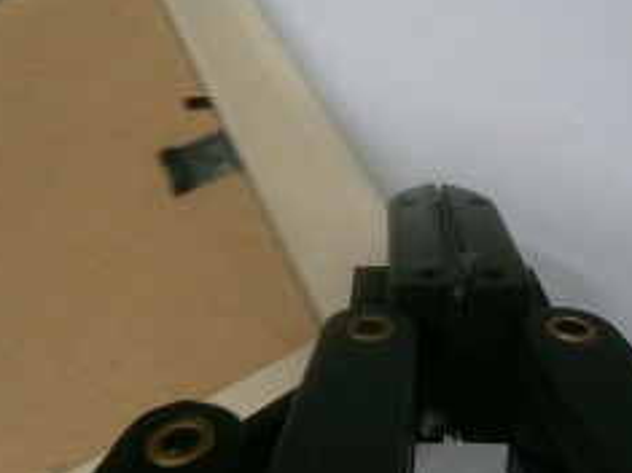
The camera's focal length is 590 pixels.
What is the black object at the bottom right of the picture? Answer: Your gripper
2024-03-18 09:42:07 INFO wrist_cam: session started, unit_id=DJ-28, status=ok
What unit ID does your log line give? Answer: DJ-28
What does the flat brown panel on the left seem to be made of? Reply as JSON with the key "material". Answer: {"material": "fiberboard or cardboard"}
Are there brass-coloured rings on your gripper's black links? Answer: Yes, there are.
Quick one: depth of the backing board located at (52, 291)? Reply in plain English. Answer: The z-distance from the camera to the backing board located at (52, 291) is 0.148 m.
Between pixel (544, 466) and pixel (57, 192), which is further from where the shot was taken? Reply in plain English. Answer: Between pixel (57, 192) and pixel (544, 466), the greater distance from the camera belongs to pixel (57, 192).
